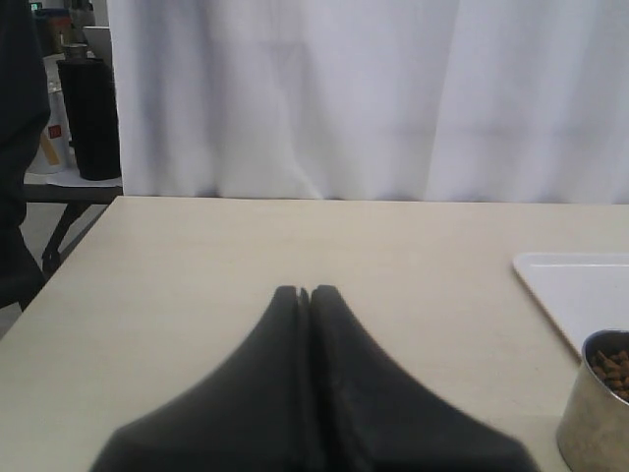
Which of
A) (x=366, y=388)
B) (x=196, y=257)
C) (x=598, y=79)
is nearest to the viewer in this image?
(x=366, y=388)

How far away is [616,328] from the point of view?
1.549 ft

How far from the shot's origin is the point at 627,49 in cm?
62.3

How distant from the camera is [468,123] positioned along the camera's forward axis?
0.655 m

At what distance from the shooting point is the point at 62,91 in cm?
78.1

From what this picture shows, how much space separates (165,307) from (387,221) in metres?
0.315

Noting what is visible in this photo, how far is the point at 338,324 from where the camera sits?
0.311 ft

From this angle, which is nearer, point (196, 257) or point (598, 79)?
point (196, 257)

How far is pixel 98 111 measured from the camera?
0.782 m

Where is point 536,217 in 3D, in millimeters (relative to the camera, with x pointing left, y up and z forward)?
(-313, -5, 682)

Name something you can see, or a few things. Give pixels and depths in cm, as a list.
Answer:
- small side table (74, 194): 78.8 cm
- tall black cylindrical canister (90, 118): 78.4 cm

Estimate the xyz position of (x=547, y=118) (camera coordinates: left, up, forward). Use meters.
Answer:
(-0.318, 0.129, 0.660)

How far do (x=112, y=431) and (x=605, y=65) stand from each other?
0.686m

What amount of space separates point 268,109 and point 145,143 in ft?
0.553

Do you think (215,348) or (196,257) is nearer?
(215,348)

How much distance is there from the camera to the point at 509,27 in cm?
59.9

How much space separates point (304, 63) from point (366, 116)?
107 millimetres

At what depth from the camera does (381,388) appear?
0.235ft
